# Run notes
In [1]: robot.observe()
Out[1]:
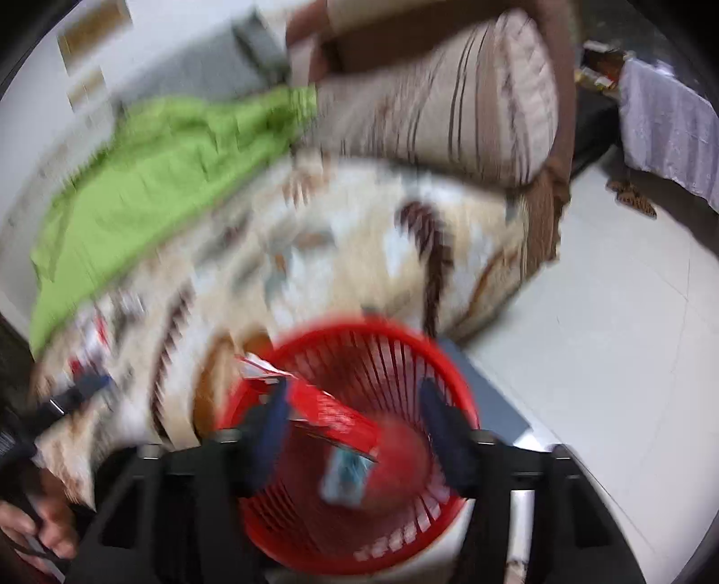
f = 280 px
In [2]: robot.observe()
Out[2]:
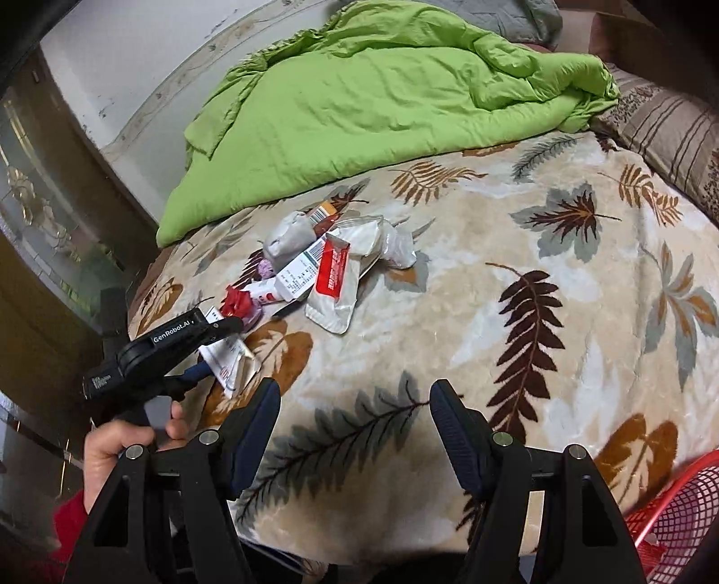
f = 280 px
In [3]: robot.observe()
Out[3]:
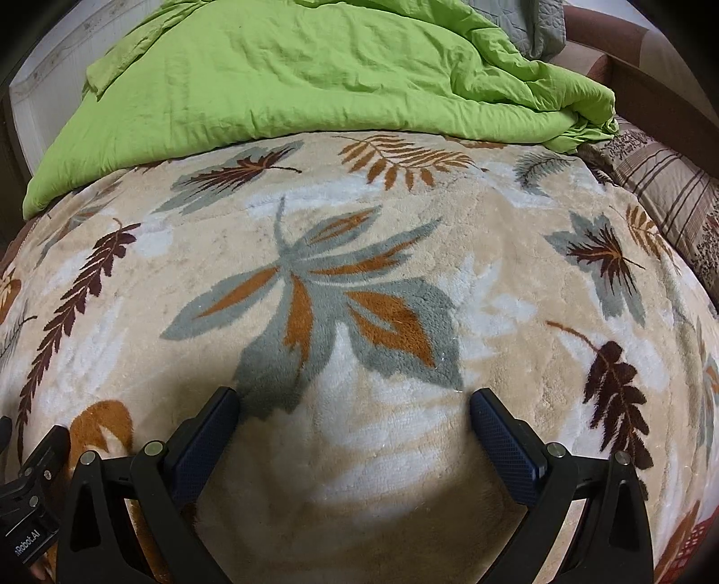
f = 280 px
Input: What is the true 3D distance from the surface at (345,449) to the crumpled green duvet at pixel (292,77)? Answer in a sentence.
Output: The distance from the surface at (345,449) to the crumpled green duvet at pixel (292,77) is 45.0 centimeters.
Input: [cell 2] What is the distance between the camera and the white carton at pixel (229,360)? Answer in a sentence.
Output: Seen from the camera, the white carton at pixel (229,360) lies at a depth of 26.4 centimeters.
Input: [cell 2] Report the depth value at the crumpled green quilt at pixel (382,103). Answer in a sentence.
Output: The camera sees the crumpled green quilt at pixel (382,103) at a depth of 45.8 centimeters.
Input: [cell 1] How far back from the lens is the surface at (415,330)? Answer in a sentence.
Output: Relative to the camera, the surface at (415,330) sits at a depth of 32.7 centimeters.
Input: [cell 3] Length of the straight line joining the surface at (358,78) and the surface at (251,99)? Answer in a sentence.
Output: A string stretched from the surface at (358,78) to the surface at (251,99) would measure 15.4 centimeters.
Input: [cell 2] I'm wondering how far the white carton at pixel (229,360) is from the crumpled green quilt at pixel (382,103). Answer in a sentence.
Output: The white carton at pixel (229,360) lies at a distance from the crumpled green quilt at pixel (382,103) of about 55.5 centimeters.
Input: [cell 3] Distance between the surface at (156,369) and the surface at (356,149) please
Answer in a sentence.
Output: The actual distance between the surface at (156,369) and the surface at (356,149) is close to 26.8 centimeters.
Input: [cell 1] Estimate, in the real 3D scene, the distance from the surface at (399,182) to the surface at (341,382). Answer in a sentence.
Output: In the real scene, the surface at (399,182) and the surface at (341,382) are separated by 29.0 centimeters, point to point.
